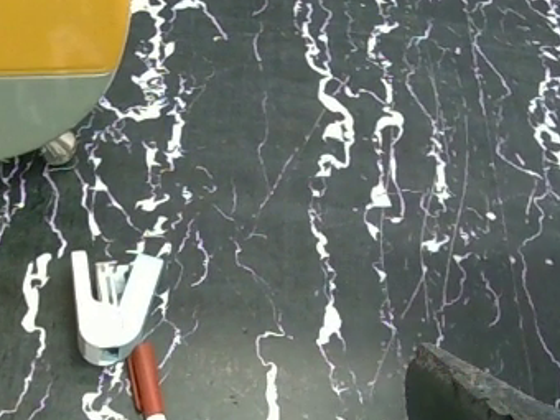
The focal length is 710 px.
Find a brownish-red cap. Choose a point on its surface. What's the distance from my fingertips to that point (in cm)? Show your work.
Where the fingertips would meet: pixel (193, 359), depth ≈ 14.9 cm
Brownish-red cap: pixel (142, 361), depth ≈ 39.4 cm
Forward = object depth - fingertip depth = 39.4 - 14.9 = 24.5 cm
Right of the fingertips ≈ -3.2 cm
Down from the fingertips ≈ 3.1 cm
Distance = √(forward² + right² + down²) = √(24.5² + (-3.2)² + 3.1²) = 24.9 cm
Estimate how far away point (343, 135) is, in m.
0.51
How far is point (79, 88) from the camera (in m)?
0.38
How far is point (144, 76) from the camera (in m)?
0.51
